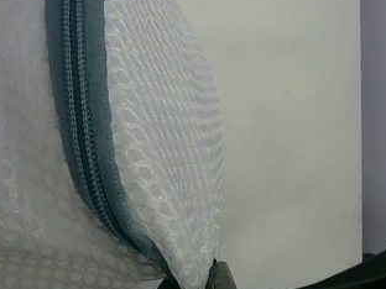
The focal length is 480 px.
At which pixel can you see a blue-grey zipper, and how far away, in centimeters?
[84, 105], 11.5 centimeters

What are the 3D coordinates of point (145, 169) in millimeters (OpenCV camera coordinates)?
(-11, 6, 116)

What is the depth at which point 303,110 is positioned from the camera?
0.54 metres

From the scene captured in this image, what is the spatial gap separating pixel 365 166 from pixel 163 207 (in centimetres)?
71.9

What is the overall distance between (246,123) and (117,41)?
0.33m

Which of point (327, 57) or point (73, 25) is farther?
point (327, 57)

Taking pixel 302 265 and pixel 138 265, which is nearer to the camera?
pixel 138 265

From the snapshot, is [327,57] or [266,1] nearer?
[266,1]

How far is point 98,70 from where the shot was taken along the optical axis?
116mm

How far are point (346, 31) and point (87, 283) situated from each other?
58.7cm

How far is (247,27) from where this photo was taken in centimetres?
44.1

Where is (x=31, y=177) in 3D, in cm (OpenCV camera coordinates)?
(-4.0, 0.8, 12.4)

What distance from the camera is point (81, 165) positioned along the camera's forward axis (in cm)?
11.5

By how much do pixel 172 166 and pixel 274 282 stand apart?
0.40 metres

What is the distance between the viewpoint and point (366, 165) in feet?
2.53

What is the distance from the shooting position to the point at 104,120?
0.11 metres

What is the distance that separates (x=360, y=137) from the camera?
2.301ft

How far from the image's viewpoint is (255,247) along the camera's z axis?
1.505 ft
